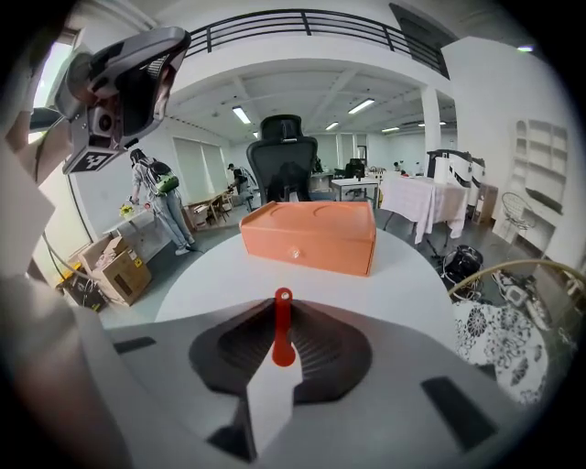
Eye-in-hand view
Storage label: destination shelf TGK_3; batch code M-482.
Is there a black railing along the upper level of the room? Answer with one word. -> Yes
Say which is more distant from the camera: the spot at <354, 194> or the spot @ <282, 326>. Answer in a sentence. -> Of the spot at <354, 194> and the spot @ <282, 326>, the one farther from the camera is the spot at <354, 194>.
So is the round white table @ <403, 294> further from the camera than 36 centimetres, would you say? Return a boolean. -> false
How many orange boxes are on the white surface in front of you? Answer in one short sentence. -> There is one orange box.
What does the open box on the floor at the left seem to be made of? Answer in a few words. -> Brown cardboard
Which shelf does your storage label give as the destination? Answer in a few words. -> Shelf TGK_3
